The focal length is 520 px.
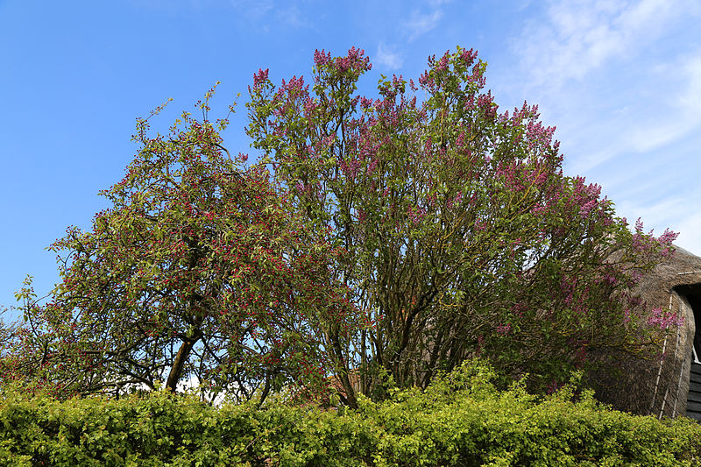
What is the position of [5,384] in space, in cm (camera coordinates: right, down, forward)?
(-452, 197, 679)

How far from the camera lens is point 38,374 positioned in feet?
22.7

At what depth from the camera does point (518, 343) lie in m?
9.91

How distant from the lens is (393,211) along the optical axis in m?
9.34

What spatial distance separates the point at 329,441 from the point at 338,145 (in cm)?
606

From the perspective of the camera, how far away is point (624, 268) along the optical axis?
11492 millimetres

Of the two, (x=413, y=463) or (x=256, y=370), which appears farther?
(x=256, y=370)

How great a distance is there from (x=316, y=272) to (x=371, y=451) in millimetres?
2684

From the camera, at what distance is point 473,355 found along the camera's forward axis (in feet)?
31.9

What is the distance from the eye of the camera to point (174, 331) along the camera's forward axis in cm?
719

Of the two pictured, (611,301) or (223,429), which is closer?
(223,429)

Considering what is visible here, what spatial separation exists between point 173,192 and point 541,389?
8.22 metres

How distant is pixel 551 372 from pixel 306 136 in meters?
6.58

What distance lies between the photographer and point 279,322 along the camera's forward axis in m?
7.00

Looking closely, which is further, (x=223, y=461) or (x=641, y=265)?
(x=641, y=265)

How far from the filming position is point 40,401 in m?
4.80

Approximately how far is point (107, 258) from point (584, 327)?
7.90 metres

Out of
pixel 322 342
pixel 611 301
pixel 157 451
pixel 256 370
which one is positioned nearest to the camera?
pixel 157 451

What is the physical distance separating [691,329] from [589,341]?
4.08 meters

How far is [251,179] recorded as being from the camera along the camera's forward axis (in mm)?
7832

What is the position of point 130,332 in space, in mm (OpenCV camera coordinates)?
(-3056, 1379, 7215)

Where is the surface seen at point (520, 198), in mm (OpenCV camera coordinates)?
(2835, -586, 8664)

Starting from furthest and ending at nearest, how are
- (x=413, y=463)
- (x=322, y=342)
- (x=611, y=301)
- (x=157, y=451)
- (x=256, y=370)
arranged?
(x=611, y=301)
(x=322, y=342)
(x=256, y=370)
(x=413, y=463)
(x=157, y=451)
